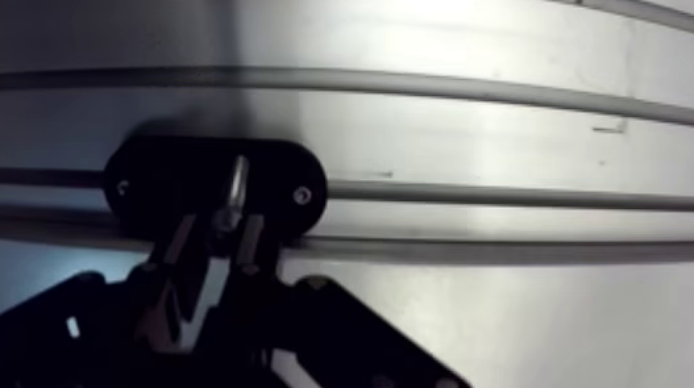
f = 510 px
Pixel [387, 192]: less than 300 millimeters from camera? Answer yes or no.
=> Yes.
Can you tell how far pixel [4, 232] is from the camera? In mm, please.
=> 221 millimeters.
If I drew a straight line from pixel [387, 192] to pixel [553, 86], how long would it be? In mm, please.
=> 94 millimeters.
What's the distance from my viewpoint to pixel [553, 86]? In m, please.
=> 0.219 meters.
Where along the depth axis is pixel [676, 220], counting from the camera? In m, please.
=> 0.249 meters.
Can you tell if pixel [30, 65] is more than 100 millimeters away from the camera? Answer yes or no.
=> Yes.
